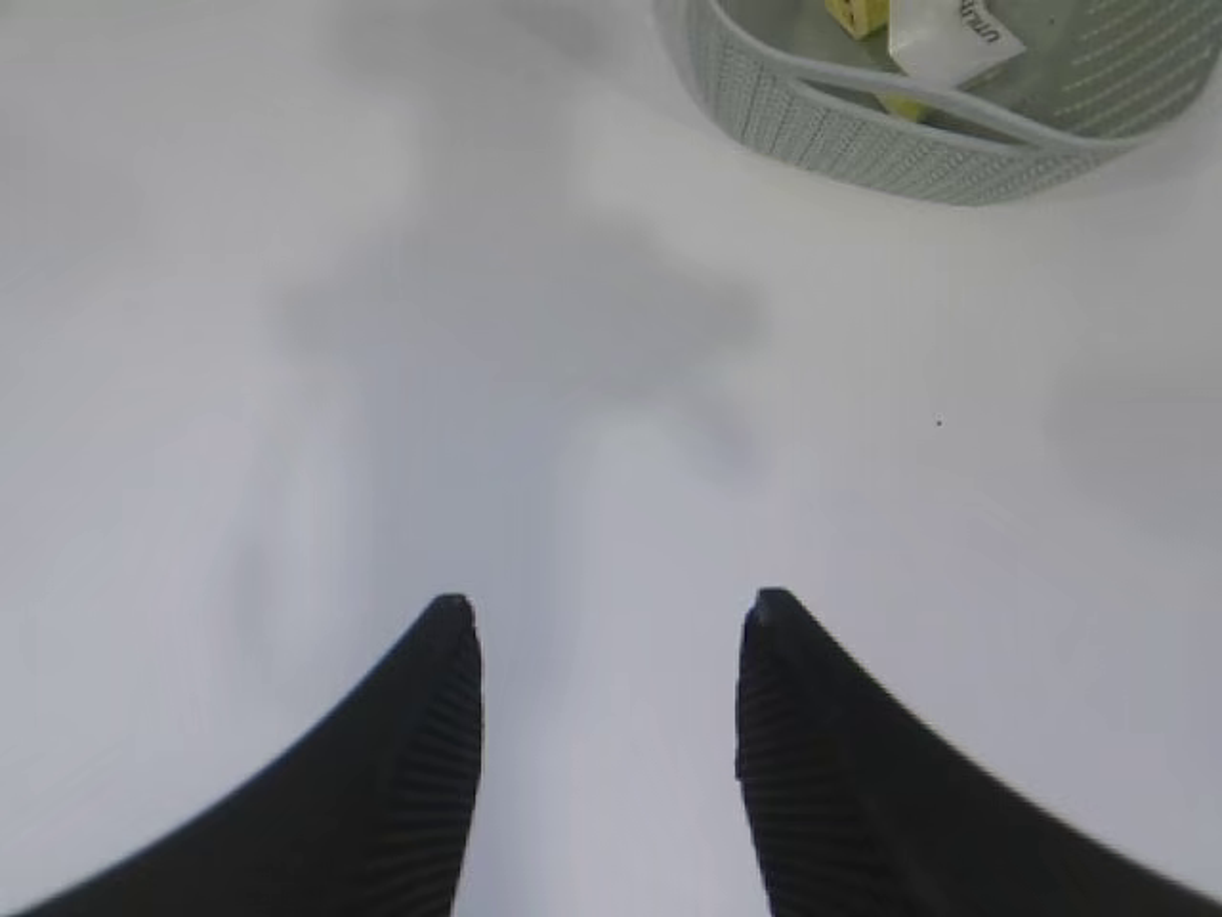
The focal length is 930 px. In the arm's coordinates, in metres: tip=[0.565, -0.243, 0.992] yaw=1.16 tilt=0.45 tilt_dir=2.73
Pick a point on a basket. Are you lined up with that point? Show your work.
Basket: pixel (1110, 71)
Spot straight below the gripper: (595, 509)
Gap right in the picture: about 0.169 m
Gap up in the picture: about 0.143 m
Picture right, in the arm's axes = (cos(yaw), sin(yaw)) = (cos(1.16), sin(1.16)) = (0.399, 0.917)
Picture up, in the arm's axes = (-sin(yaw), cos(yaw)) = (-0.917, 0.399)
Move = gap right * picture right + gap up * picture up = 0.169 * (0.399, 0.917) + 0.143 * (-0.917, 0.399) = (-0.064, 0.212) m
Target = tip + move = (0.565, -0.243) + (-0.064, 0.212) = (0.501, -0.031) m
Distance to move = sqrt((-0.064)^2 + 0.212^2) = 0.221 m
Lined up (within 0.02 m)? 0.221 >= 0.02, so no
